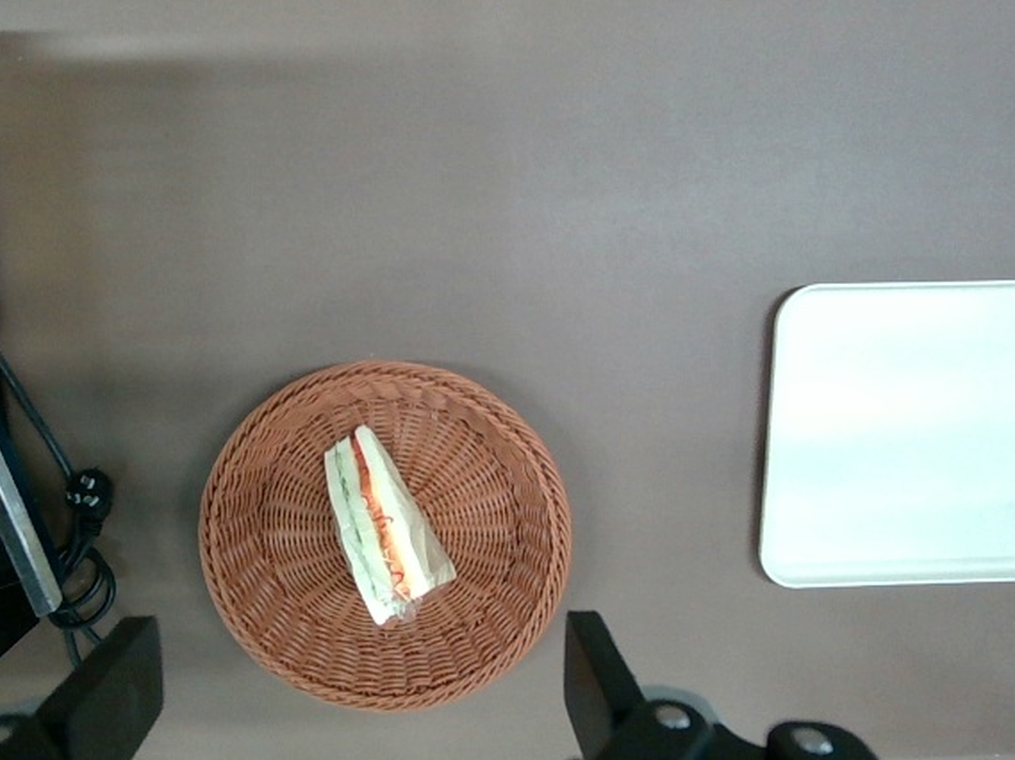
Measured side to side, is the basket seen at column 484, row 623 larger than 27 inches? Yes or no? no
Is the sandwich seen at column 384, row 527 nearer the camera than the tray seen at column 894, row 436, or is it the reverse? sandwich
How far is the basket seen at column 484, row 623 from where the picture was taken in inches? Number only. 23.4
